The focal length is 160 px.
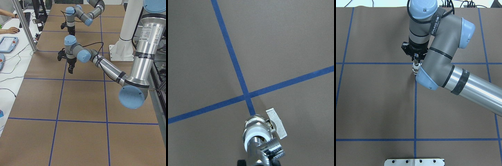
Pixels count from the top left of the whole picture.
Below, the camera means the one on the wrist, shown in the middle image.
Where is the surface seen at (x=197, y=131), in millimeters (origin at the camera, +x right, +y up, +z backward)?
(-99, -90, -293)

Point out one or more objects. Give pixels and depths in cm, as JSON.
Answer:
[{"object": "blue tape crossing", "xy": [246, 93], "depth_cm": 28.7}, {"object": "side lever", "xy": [276, 123], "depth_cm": 23.9}, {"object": "PPR valve", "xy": [255, 133], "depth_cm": 20.2}]

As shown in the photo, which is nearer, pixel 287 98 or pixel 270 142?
pixel 270 142

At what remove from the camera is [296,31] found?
0.914 feet

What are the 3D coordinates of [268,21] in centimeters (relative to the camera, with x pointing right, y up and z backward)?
(3.1, 10.8, -28.0)

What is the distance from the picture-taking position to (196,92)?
290 mm

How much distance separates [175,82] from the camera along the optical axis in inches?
11.47

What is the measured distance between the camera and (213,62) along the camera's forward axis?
0.941 feet

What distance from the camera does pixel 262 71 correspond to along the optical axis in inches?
11.17

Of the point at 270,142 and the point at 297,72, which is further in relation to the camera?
the point at 297,72

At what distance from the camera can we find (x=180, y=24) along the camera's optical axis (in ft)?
0.94

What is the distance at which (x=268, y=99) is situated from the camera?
28.5 centimetres

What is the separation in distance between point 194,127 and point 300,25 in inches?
10.39

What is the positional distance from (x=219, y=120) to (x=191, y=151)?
0.264ft

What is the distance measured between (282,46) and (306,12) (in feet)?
0.23

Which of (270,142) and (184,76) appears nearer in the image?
(270,142)

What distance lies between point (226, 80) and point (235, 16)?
0.12 m

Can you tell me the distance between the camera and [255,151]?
158mm
